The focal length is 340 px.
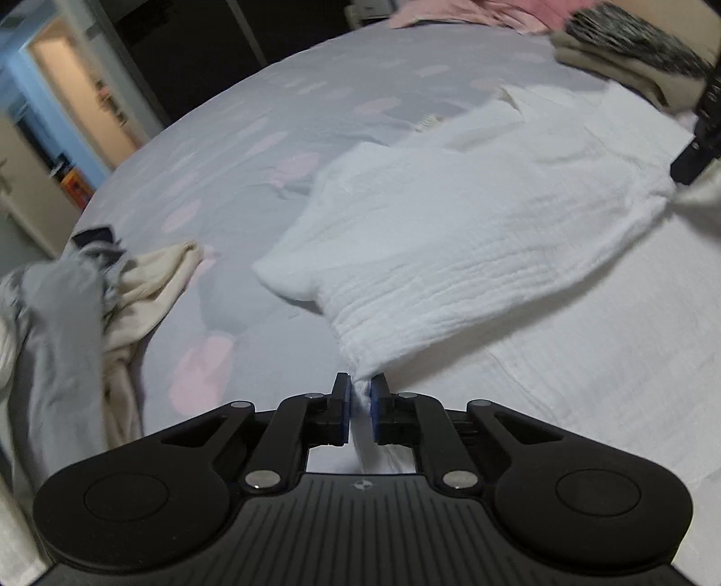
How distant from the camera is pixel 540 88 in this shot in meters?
0.33

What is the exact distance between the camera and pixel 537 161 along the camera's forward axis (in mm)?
234

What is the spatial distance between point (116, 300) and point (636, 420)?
1.370 ft

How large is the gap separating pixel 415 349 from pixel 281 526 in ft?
0.39

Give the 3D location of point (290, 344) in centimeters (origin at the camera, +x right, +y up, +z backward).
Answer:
(-5.1, -2.9, -23.3)

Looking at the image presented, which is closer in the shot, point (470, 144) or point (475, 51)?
point (470, 144)

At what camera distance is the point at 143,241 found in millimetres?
444

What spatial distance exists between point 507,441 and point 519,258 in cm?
13.4

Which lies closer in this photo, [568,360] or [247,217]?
[568,360]

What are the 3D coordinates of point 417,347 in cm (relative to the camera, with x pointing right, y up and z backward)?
(2.6, -2.1, -15.9)

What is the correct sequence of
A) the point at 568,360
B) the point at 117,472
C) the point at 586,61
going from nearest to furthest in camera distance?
the point at 117,472 < the point at 568,360 < the point at 586,61

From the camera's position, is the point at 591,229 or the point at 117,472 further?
the point at 591,229

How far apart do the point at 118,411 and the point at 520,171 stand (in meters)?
0.38

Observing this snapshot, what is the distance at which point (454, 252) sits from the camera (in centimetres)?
18.8

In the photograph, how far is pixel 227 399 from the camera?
221 millimetres

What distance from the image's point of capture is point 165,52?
138.7cm

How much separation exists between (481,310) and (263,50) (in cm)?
232.4

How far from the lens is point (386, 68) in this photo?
0.57 metres

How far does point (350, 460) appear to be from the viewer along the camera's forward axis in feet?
0.55

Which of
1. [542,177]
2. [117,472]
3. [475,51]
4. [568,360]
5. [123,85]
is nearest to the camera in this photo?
[117,472]

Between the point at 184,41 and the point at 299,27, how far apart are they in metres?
0.76

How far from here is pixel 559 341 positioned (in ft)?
0.54

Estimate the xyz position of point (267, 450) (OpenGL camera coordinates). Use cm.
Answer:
(-2.2, -3.4, -7.0)
